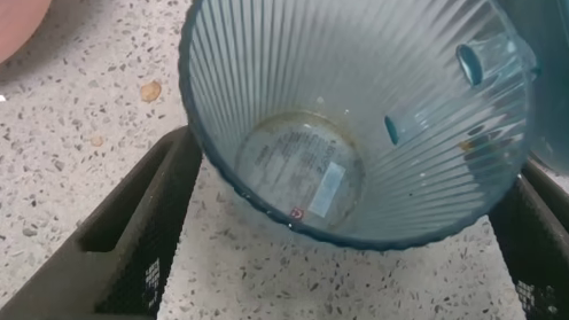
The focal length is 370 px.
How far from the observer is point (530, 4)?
16.0cm

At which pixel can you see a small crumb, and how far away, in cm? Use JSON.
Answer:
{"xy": [152, 91], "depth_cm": 18.9}

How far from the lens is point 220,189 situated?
17.9 cm

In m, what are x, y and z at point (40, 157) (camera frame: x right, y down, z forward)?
(-0.110, -0.001, 0.174)

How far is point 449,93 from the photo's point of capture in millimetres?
117

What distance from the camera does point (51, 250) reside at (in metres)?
0.163

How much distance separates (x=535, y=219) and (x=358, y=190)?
0.102 meters

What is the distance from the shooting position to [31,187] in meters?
0.170

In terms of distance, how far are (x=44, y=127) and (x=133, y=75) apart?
0.154 ft

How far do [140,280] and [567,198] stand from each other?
0.101 metres

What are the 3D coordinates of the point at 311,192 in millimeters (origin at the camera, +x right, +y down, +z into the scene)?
(14, 16, 183)

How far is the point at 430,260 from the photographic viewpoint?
0.181 meters

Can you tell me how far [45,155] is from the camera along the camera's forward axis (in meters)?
0.174

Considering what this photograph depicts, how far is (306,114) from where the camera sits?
19.0cm

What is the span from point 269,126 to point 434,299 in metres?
0.117

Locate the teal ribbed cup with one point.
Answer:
[355, 121]

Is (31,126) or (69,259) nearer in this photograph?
(69,259)

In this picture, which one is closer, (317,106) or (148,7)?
(317,106)

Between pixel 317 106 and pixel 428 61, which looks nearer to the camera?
pixel 428 61
